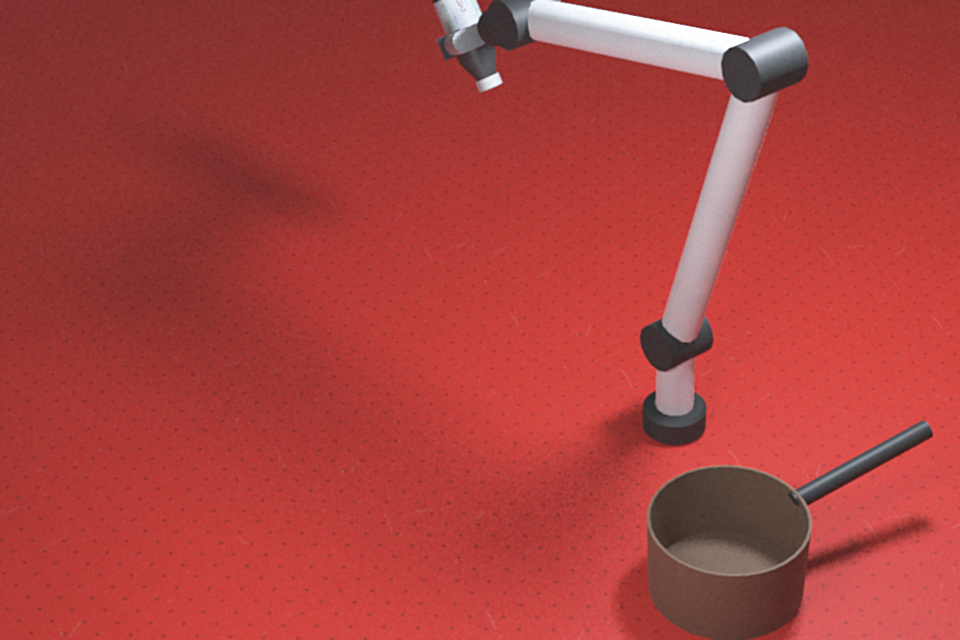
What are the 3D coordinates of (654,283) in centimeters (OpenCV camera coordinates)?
(22.9, -4.8, 243.0)

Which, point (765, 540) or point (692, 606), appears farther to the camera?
point (765, 540)

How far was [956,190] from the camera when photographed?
101.68 inches

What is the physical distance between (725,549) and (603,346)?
39.5 centimetres

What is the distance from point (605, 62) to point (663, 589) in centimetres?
121.8

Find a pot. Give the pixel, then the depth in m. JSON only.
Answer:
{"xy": [742, 540], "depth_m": 2.023}

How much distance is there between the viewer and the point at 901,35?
2.957 metres

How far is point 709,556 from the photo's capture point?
200.5cm

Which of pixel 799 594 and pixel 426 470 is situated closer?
pixel 799 594

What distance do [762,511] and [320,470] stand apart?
0.515m

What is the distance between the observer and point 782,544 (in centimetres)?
200.1

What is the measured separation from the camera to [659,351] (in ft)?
6.872

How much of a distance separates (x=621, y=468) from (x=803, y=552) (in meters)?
0.307

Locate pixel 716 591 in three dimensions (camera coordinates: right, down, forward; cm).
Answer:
(23.9, 27.4, 186.7)

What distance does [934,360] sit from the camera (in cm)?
227.4

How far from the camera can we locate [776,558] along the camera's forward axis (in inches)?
78.68

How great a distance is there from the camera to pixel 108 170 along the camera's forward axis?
8.911ft

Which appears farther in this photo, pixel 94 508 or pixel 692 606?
pixel 94 508
